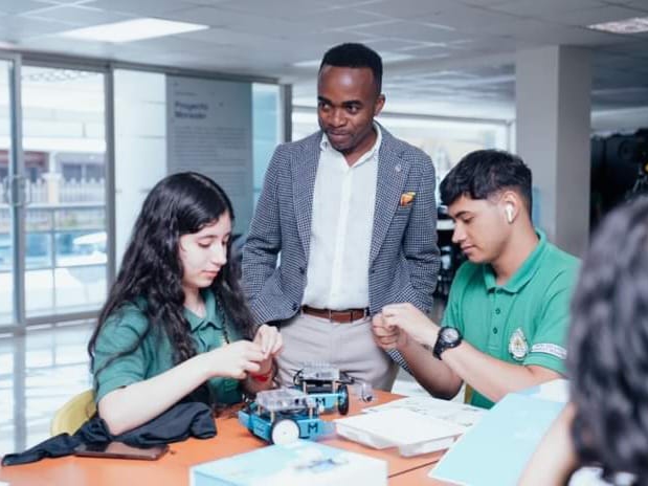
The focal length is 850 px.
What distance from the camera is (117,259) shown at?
8353mm

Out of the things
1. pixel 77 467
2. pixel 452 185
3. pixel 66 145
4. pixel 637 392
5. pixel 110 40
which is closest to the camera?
pixel 637 392

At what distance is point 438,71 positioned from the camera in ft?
29.1

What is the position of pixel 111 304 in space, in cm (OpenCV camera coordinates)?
(-49, 14, 194)

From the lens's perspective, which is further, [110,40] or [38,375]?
[110,40]

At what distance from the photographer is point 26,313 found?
7779mm

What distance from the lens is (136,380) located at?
71.2 inches

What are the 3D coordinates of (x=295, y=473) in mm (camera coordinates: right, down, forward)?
(-41, 334, 1230)

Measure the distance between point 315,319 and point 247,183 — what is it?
22.6ft

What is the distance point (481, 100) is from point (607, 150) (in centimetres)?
224

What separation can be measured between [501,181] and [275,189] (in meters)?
0.78

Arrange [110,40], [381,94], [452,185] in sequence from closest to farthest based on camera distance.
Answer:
[452,185], [381,94], [110,40]

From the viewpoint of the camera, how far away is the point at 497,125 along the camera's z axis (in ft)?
54.5

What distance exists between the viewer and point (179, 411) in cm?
177

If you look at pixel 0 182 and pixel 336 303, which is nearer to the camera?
pixel 336 303

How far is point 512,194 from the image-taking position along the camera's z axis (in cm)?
213

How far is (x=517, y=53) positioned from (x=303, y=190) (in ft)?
18.8

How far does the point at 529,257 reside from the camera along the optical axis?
2.14 m

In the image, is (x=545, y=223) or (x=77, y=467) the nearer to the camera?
(x=77, y=467)

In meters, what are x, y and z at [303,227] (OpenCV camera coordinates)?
(-0.06, -0.05, 2.54)

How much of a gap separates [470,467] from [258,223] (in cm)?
140

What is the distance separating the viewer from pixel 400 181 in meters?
2.53

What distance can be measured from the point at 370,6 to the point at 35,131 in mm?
3921
